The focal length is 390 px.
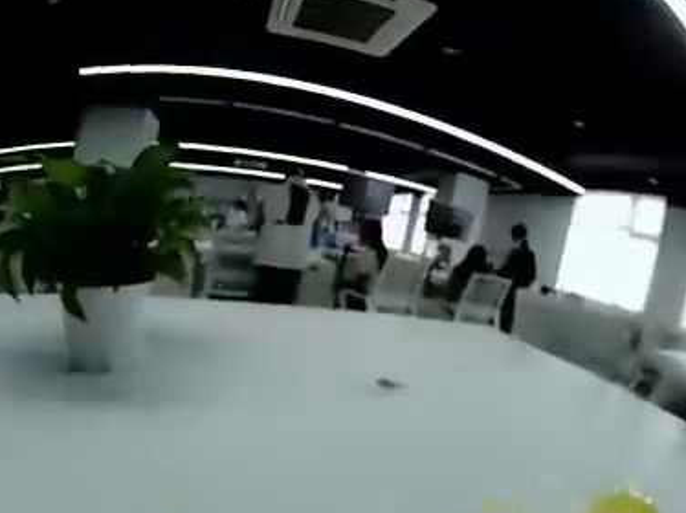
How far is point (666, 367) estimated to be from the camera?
1.510 m

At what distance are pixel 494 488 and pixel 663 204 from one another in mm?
4834

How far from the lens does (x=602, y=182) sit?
13.637 ft

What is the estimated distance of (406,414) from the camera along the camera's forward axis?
503mm

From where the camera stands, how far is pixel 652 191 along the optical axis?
3601 millimetres

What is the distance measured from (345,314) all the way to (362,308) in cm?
165.0

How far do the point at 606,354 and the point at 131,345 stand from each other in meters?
1.212

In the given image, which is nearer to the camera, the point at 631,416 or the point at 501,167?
the point at 631,416

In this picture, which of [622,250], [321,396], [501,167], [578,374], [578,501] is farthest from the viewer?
[501,167]

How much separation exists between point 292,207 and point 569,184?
3713 millimetres

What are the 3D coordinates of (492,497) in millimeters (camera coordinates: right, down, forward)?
(148, 242, 316)

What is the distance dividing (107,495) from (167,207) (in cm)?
40.6

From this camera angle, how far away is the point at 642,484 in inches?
12.94

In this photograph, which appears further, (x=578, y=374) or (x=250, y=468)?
(x=578, y=374)

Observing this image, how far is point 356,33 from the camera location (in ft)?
7.999

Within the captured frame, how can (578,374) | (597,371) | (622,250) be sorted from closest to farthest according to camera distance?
(578,374)
(597,371)
(622,250)

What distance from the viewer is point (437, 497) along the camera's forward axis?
0.315 m

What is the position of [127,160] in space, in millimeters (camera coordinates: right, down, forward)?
(-2768, -1371, 4329)

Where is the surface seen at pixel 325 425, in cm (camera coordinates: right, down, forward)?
(-2.6, 20.3, 44.0)

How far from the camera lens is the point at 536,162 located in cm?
419.6

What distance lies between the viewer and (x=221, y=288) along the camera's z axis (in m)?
3.123

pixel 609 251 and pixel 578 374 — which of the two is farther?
pixel 609 251

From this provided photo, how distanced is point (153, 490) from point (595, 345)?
119.5 centimetres
